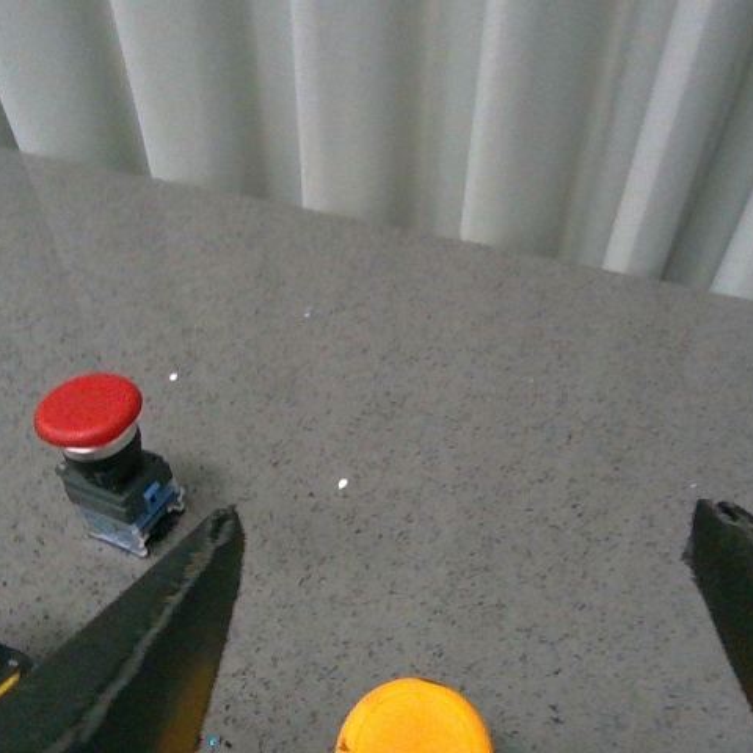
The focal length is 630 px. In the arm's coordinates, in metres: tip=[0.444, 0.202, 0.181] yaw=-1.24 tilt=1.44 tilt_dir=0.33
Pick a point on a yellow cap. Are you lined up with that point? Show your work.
Yellow cap: pixel (411, 720)
Spot straight below the gripper: (426, 745)
Error right in the picture ≈ -0.003 m
Error up in the picture ≈ 0.005 m
Picture right, in the arm's axes = (cos(yaw), sin(yaw)) = (cos(-1.24), sin(-1.24)) = (0.325, -0.946)
Picture up, in the arm's axes = (-sin(yaw), cos(yaw)) = (0.946, 0.325)
Move = error right × picture right + error up × picture up = -0.003 × (0.325, -0.946) + 0.005 × (0.946, 0.325) = (0.004, 0.004) m
New position = tip + move = (0.444, 0.202) + (0.004, 0.004) = (0.448, 0.206) m
Distance to move = √(0.004² + 0.004²) = 0.006 m
Lined up (within 0.02 m)? 0.006 < 0.02, so yes
